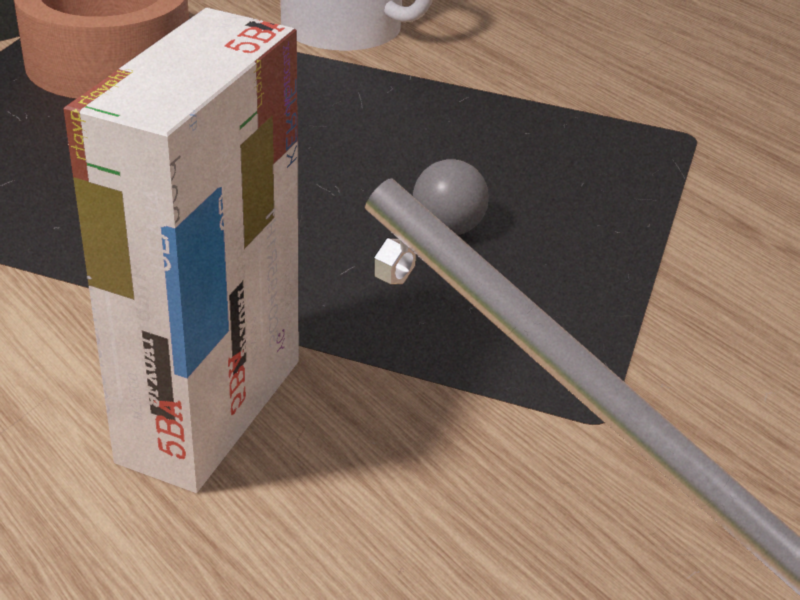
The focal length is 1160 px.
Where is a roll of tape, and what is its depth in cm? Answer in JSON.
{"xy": [90, 42], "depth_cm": 69.1}
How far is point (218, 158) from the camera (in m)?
0.400
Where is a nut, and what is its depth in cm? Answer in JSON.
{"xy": [394, 262], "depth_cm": 27.3}
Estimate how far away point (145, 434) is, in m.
0.454
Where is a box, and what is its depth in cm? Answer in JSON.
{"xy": [191, 238], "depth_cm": 39.8}
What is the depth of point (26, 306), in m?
0.552
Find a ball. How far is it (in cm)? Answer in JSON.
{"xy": [453, 194], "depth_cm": 58.9}
